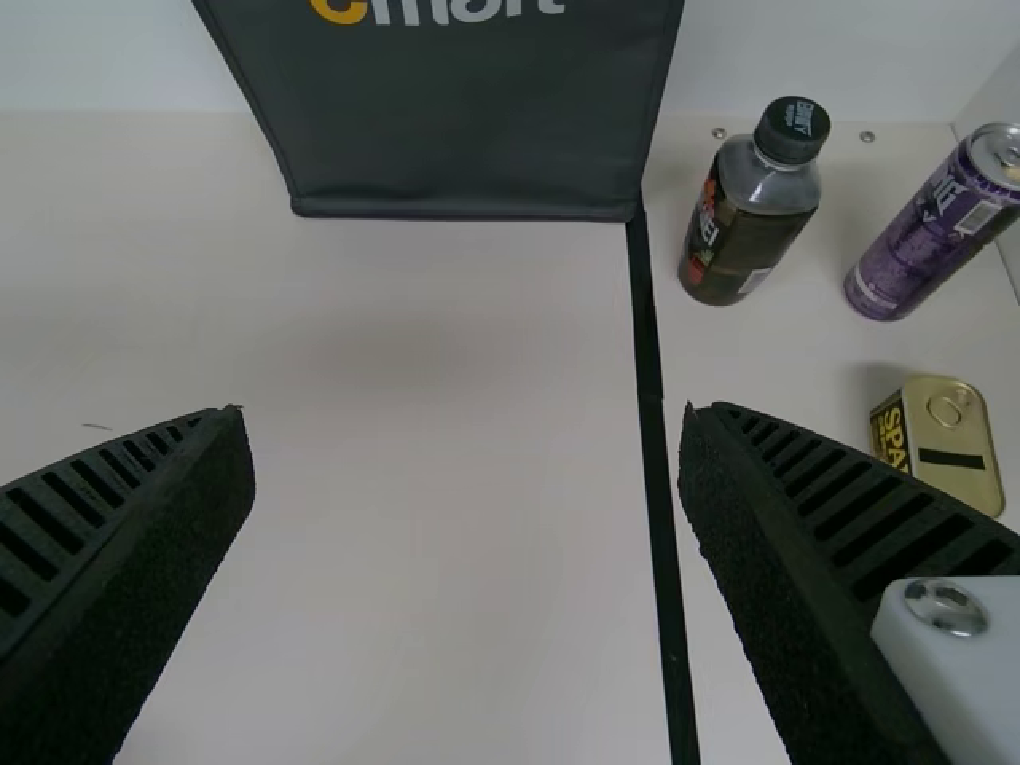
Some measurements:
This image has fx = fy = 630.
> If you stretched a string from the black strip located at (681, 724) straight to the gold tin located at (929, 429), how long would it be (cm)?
25.3 cm
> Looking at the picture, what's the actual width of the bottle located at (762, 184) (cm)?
7.0 cm
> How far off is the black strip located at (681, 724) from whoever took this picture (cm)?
38.3 cm
